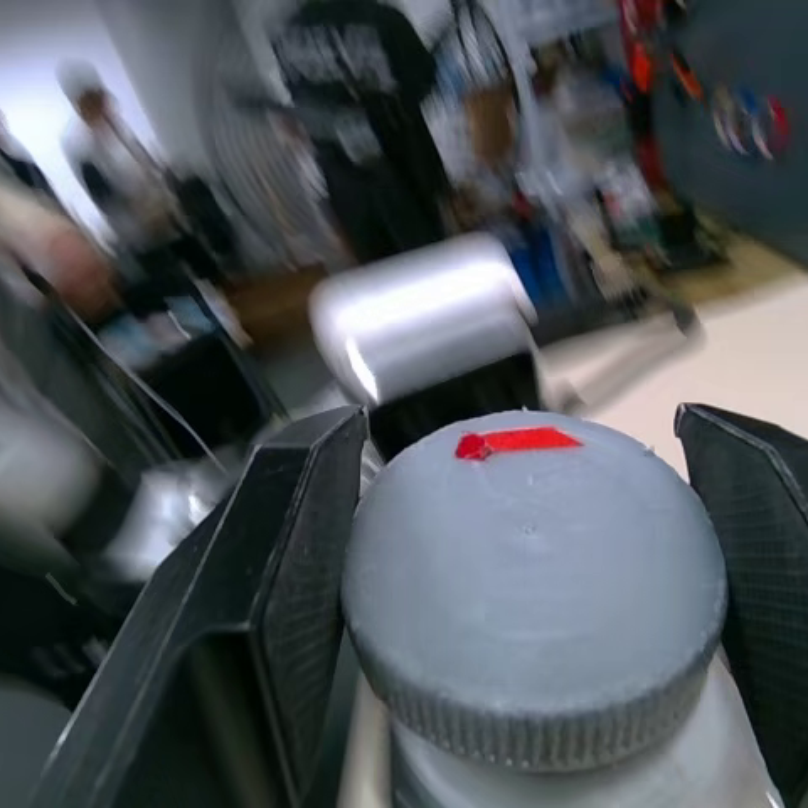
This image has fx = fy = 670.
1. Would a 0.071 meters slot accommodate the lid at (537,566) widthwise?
yes
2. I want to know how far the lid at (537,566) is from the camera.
75 millimeters
